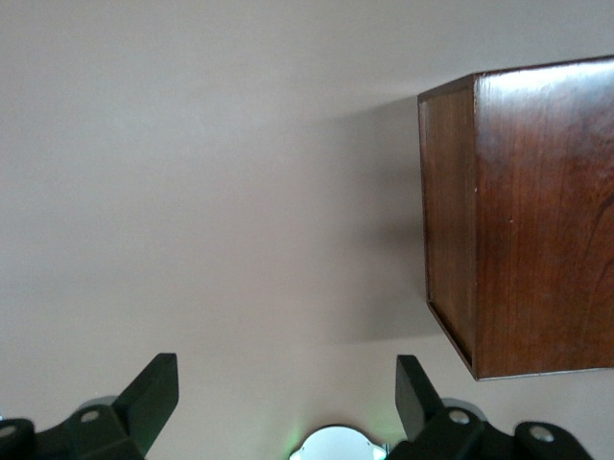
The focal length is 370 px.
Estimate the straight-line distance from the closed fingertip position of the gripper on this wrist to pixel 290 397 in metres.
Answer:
0.593

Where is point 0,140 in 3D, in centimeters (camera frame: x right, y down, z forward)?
(-49.8, -15.1, 59.4)

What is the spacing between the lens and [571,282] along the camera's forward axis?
0.406 meters

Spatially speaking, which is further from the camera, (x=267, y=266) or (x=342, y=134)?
(x=267, y=266)

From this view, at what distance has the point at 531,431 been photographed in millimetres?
97

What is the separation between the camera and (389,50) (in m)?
0.545

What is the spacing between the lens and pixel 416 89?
55.8cm

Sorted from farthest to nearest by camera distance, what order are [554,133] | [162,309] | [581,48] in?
[162,309] → [581,48] → [554,133]

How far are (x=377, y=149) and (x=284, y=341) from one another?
0.371 metres

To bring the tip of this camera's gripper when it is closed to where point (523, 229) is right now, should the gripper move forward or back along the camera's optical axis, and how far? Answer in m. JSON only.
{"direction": "forward", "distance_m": 0.228}

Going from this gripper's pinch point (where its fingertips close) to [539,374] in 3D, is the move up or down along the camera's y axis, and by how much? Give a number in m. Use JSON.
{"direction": "down", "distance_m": 0.104}

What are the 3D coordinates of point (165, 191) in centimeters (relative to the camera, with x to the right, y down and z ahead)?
(-23.7, -7.1, 60.9)

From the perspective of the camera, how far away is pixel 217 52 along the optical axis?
552mm

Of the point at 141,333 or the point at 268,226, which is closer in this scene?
the point at 268,226

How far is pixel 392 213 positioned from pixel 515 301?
242 millimetres

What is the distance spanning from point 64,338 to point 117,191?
1.002 ft

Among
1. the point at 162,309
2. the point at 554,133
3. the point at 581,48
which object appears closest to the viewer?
the point at 554,133

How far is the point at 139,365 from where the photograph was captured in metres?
0.692

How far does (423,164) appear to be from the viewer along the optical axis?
0.575m

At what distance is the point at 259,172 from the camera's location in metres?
0.597

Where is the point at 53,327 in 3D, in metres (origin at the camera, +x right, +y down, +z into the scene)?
(-0.471, 0.171, 0.675)

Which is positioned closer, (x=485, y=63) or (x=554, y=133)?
(x=554, y=133)

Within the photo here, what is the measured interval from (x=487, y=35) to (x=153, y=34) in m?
0.492

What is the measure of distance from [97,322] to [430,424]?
2.334ft

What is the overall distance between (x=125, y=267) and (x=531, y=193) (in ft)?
2.030

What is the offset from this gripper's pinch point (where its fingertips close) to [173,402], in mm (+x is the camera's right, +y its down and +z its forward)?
(-45, 6, -15)

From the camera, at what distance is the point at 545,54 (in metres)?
0.542
